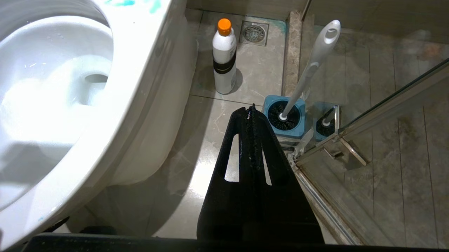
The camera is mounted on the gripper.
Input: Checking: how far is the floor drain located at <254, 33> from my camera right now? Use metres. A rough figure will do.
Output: 0.84 m
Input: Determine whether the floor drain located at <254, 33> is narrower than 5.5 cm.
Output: no
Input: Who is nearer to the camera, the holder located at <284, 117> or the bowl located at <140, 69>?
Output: the bowl
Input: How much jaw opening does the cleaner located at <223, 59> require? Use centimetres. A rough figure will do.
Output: 6 cm
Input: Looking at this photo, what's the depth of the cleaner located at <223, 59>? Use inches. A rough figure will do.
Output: 23 in
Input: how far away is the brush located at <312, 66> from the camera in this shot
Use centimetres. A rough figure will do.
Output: 35 cm
